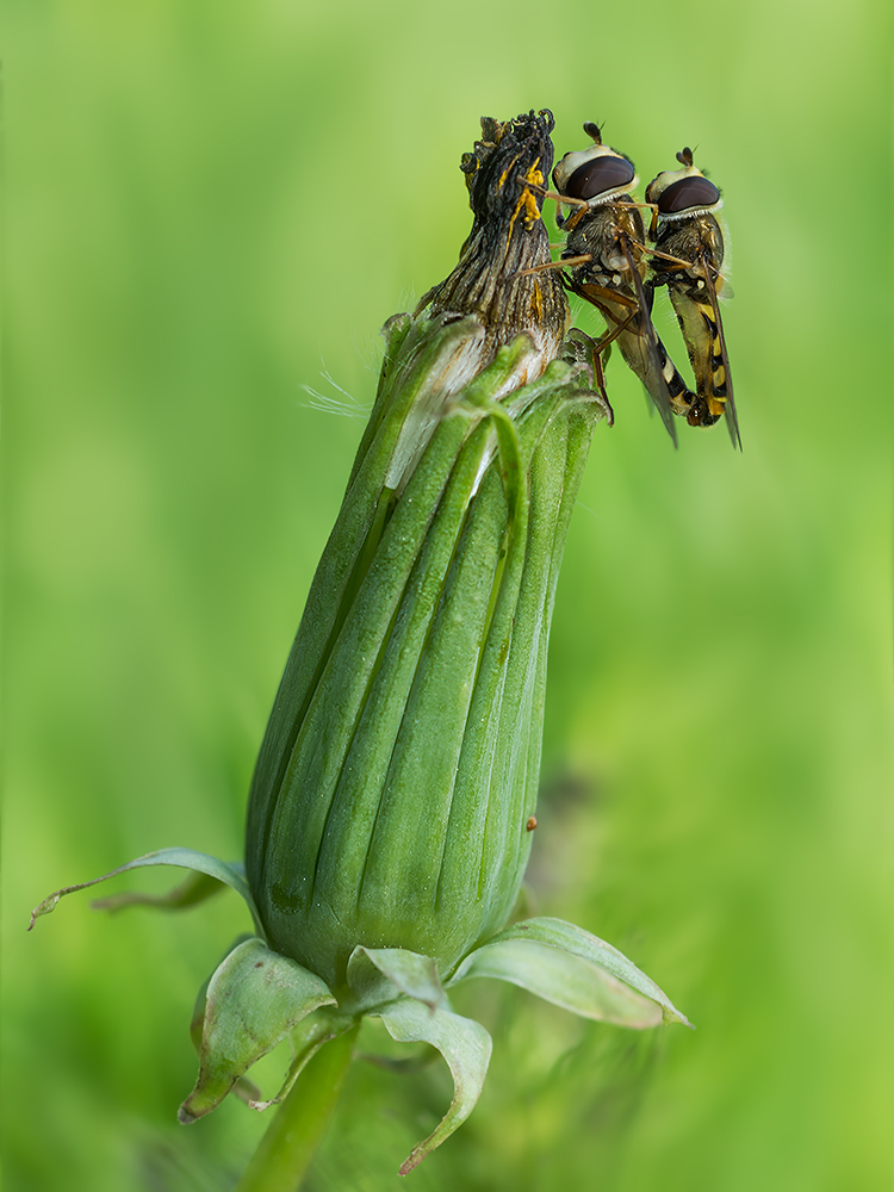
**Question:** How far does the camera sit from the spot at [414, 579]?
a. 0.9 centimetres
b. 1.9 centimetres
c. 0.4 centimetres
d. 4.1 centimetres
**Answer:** d

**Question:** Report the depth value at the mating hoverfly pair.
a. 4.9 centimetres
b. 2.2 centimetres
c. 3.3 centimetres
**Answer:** a

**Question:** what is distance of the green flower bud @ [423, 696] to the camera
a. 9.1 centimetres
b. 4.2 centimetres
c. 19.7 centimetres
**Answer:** b

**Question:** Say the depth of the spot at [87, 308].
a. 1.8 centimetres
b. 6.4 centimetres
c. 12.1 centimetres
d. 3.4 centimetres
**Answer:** b

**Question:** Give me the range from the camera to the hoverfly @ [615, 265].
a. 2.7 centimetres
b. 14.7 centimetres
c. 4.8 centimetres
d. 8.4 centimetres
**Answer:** c

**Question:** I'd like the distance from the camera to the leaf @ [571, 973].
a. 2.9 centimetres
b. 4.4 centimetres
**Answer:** b

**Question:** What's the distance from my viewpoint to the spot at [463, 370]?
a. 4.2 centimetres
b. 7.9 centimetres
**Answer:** a

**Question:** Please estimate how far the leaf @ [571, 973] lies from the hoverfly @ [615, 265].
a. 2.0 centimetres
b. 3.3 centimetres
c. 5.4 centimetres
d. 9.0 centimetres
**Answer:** a

